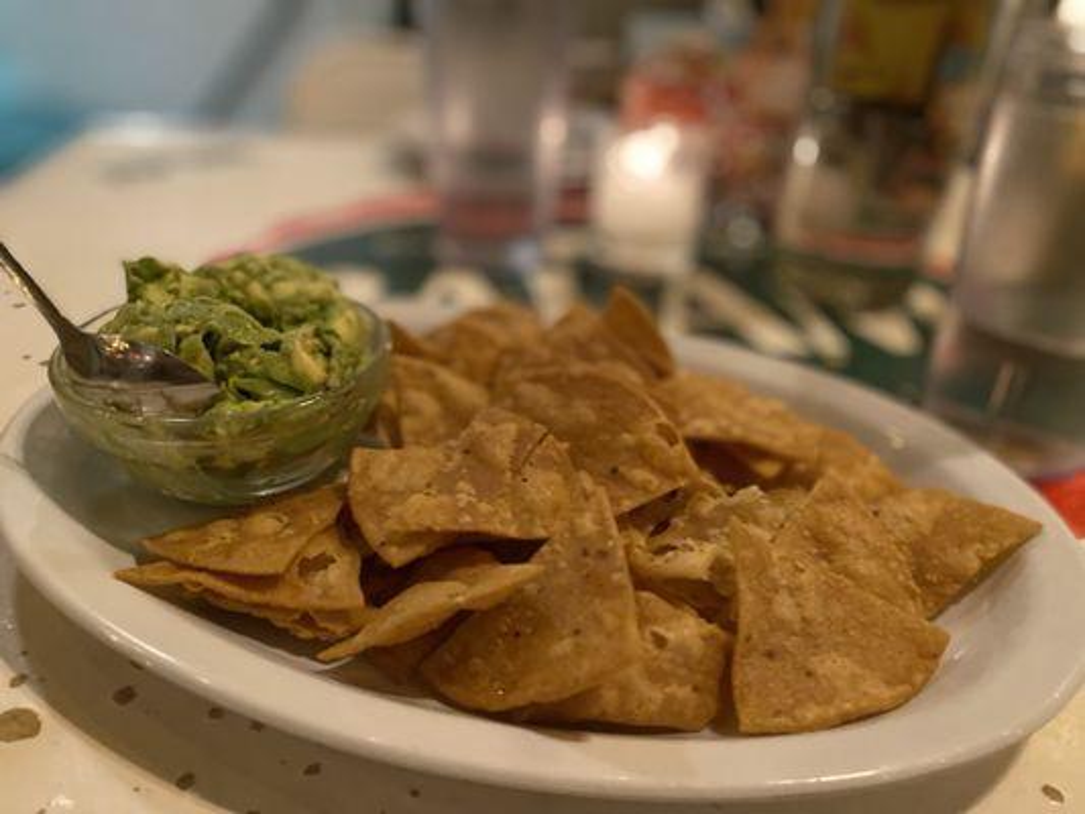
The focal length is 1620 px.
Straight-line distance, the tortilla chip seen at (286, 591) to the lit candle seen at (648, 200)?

38.5 centimetres.

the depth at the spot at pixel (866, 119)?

70.7 centimetres.

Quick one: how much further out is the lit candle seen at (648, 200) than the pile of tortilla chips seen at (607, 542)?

33.2 centimetres.

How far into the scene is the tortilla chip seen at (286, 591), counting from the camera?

41.7 centimetres.

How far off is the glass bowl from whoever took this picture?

43.4 centimetres.

